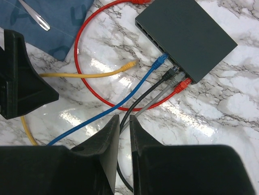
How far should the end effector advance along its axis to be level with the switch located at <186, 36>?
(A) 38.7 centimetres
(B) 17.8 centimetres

(B)

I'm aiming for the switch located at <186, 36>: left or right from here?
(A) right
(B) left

(A)

